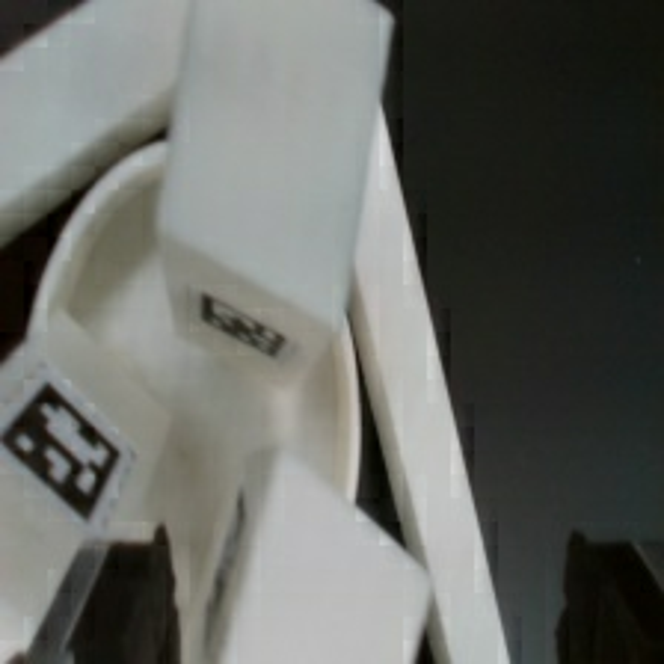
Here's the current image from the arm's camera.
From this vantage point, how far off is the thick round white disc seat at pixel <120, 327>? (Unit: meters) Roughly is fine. 0.15 m
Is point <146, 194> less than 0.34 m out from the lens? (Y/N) Y
